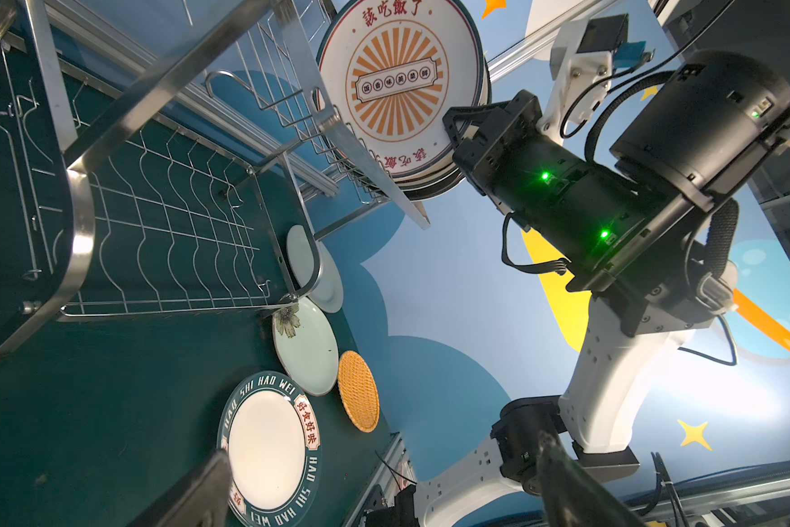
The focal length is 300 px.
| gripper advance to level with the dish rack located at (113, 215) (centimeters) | 28.6 |
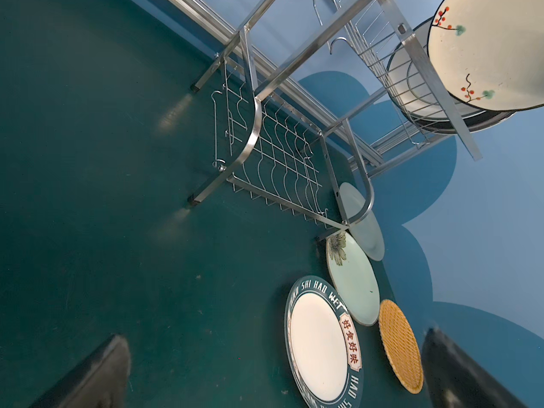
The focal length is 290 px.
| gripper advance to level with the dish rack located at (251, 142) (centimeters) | 26.4 |
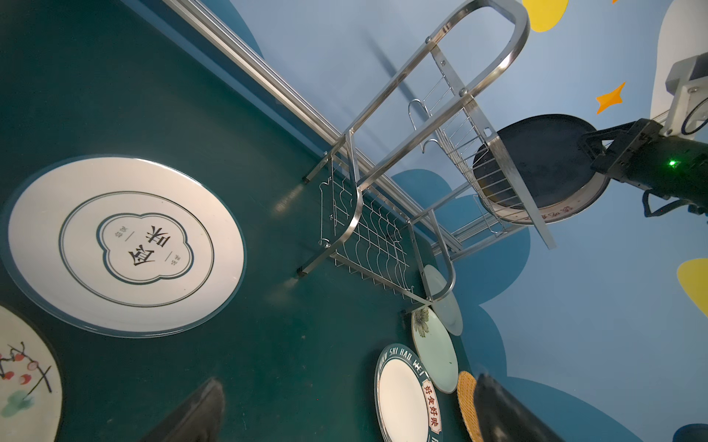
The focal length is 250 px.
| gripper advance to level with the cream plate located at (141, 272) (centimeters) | 15.0 |
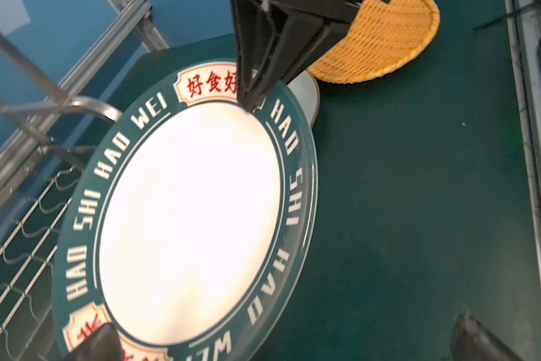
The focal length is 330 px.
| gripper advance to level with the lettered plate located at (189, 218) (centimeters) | 9.9 |
